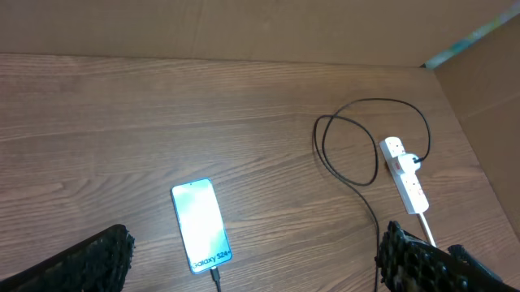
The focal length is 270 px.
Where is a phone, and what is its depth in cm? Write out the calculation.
Position in the image: (199, 217)
Opposite edges: (191, 181), (212, 266)
Size in the image = √((212 − 191)² + (266 − 181)²) = 88 px
Actual size ≈ 15.6 cm
Depth = focal length × actual size / size in the image = 270 × 15.6 / 88 = 47.9 cm
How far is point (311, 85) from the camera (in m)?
0.720
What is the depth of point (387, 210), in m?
0.658
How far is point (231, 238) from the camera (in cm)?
49.7
